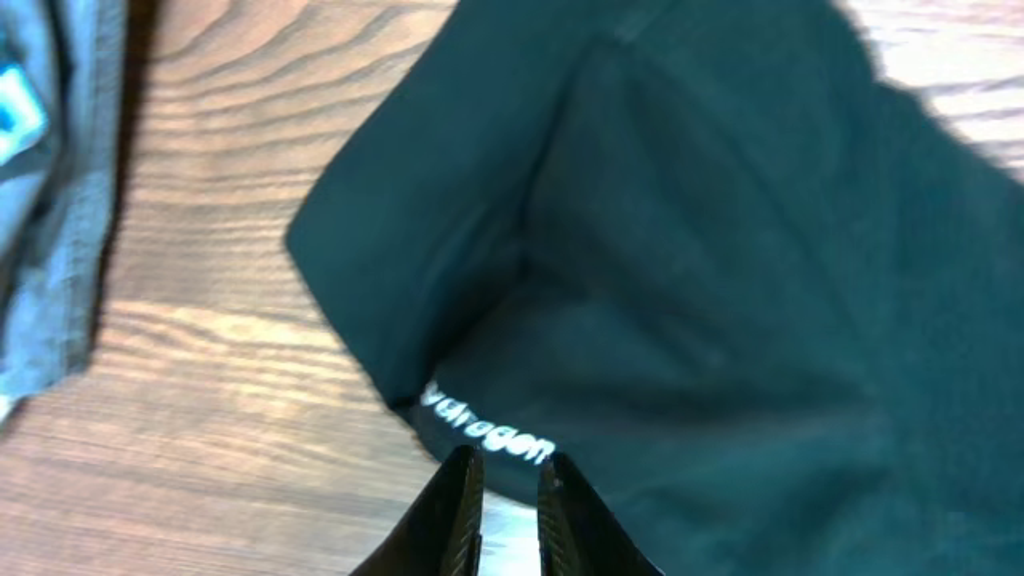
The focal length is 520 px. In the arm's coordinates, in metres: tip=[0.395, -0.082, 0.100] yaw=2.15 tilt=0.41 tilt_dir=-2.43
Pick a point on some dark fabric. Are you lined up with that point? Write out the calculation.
Dark fabric: pixel (648, 231)
Where the gripper would land: (526, 366)
Error right in the image ≈ 0.045 m
Error up in the image ≈ 0.051 m
Image right, in the arm's axes = (cos(yaw), sin(yaw)) = (cos(2.15), sin(2.15)) = (-0.547, 0.837)
Image up, in the arm's axes = (-sin(yaw), cos(yaw)) = (-0.837, -0.547)
Move = error right · image right + error up · image up = 0.045 · (-0.547, 0.837) + 0.051 · (-0.837, -0.547) = (-0.067, 0.010) m
New position = tip + move = (0.395, -0.082) + (-0.067, 0.010) = (0.328, -0.072) m
Distance to move = √((-0.067)² + 0.010²) = 0.068 m
Lined up (within 0.02 m)? 0.068 ≥ 0.02, so no
